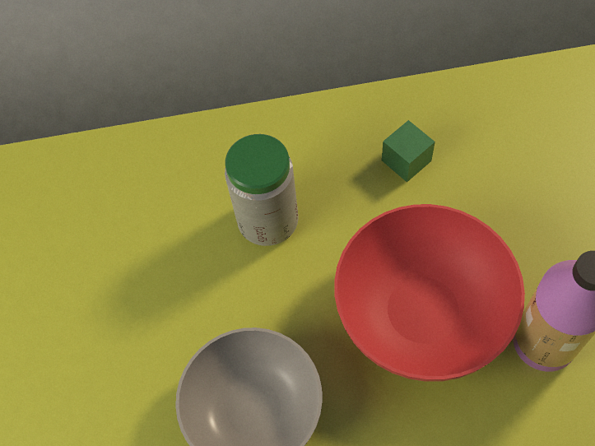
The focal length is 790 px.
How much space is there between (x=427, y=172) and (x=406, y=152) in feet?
0.156

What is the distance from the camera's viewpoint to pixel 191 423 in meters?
0.743

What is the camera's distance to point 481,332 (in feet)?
2.559

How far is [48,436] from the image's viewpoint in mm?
771

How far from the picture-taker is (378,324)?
798 millimetres

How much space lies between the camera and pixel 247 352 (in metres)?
0.781

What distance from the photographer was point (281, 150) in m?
0.758

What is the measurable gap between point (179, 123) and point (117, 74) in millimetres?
414

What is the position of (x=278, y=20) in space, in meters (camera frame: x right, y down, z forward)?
(-0.030, -0.319, 1.248)

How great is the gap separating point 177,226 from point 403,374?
1.004ft

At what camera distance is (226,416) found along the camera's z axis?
2.514 feet

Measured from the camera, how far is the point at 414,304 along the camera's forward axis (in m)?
0.809

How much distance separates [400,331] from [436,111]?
0.277 metres

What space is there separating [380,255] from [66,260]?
1.111 ft

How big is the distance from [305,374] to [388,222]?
0.175 metres

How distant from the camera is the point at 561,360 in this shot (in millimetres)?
743

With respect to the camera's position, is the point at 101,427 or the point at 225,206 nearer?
the point at 101,427

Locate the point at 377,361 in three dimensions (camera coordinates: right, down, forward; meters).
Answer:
(0.073, 0.127, 0.722)

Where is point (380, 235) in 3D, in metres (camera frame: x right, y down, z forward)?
(0.085, 0.013, 0.810)

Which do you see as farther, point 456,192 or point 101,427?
point 456,192
